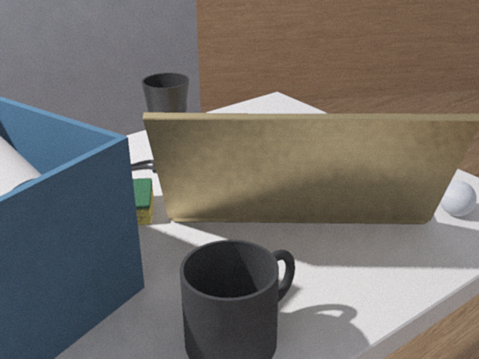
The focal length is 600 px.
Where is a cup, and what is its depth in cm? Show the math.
Pixel: (166, 96)
Edges: (144, 92), (187, 92)
Size in the image = 187 - 144 = 43 px
True size ≈ 6.4 cm
Distance = focal length · true size / size in the image = 600 · 6.4 / 43 = 89.3 cm
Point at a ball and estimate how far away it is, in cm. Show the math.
Pixel: (459, 198)
Edges: (451, 215), (468, 183)
Size in the image = √((468 - 451)² + (215 - 183)²) = 36 px
True size ≈ 4.2 cm
Distance = focal length · true size / size in the image = 600 · 4.2 / 36 = 70.0 cm
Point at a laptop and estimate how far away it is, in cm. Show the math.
Pixel: (307, 165)
Edges: (155, 167), (456, 169)
Size in the image = √((456 - 155)² + (169 - 167)²) = 301 px
True size ≈ 31.0 cm
Distance = focal length · true size / size in the image = 600 · 31.0 / 301 = 61.8 cm
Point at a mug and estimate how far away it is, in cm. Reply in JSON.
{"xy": [233, 317], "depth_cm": 47.6}
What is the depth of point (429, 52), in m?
3.483
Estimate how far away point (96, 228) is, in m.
0.528
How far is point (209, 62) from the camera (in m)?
3.323
